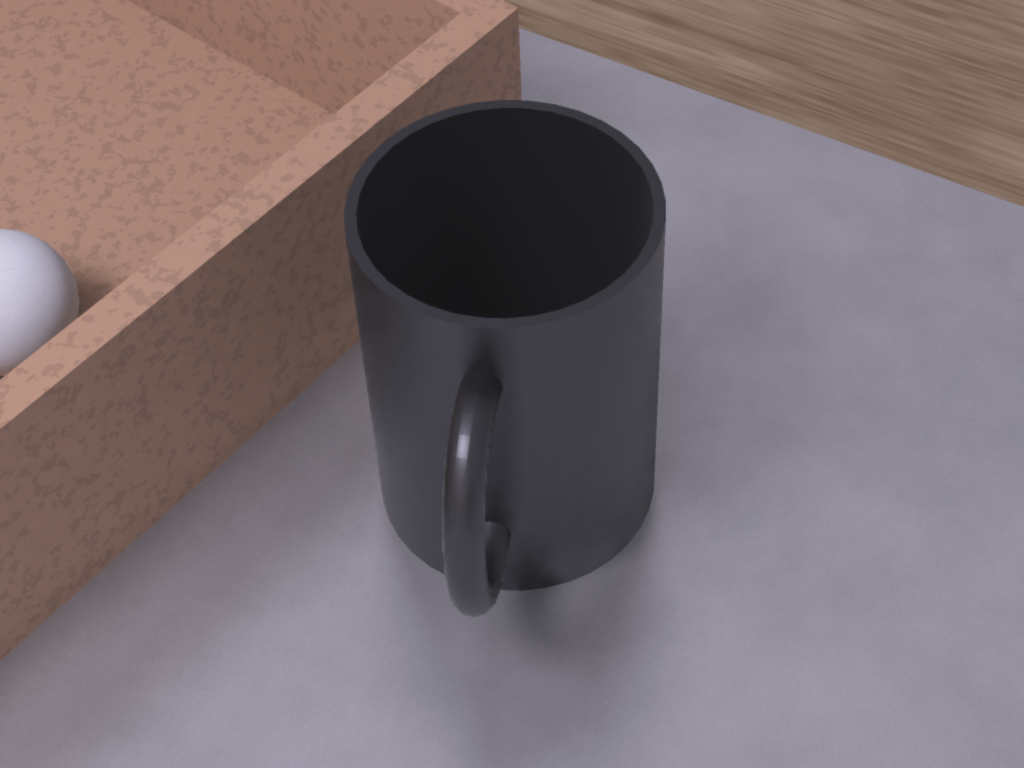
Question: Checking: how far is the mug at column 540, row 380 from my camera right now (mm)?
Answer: 439 millimetres

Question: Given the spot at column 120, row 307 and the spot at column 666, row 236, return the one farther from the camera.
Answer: the spot at column 666, row 236

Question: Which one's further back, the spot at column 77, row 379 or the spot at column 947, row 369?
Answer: the spot at column 947, row 369

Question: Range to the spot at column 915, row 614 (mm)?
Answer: 496 millimetres

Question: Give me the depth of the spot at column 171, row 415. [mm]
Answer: 505 millimetres

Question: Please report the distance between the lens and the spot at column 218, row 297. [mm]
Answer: 496 millimetres

